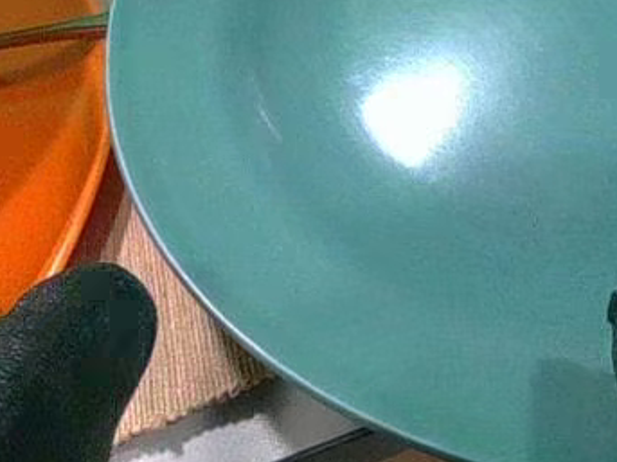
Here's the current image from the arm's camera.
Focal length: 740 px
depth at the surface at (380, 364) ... 11.8 centimeters
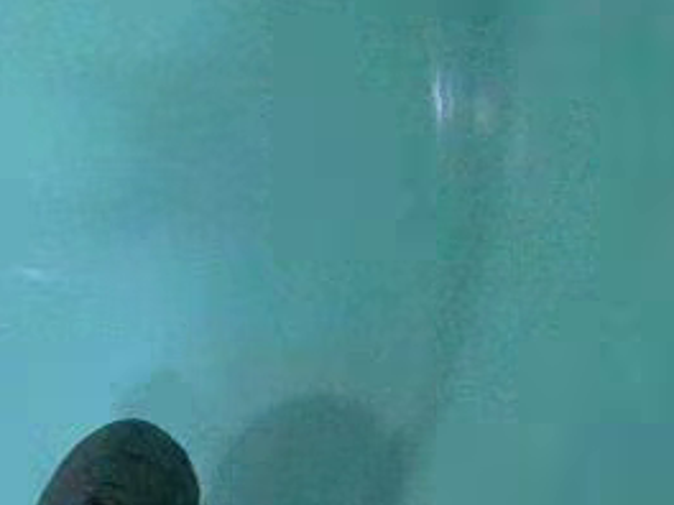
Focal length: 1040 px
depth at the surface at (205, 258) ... 11.8 centimeters
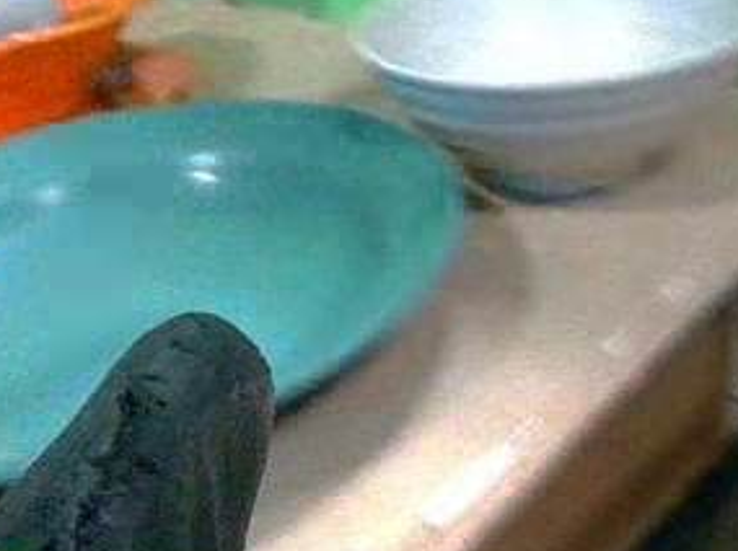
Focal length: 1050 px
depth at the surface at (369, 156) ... 37.4 centimeters
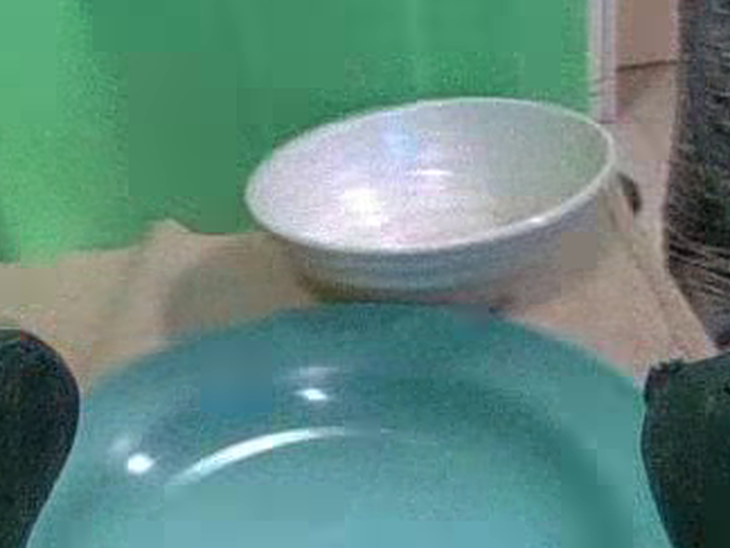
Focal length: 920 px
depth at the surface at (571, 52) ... 44.6 centimeters
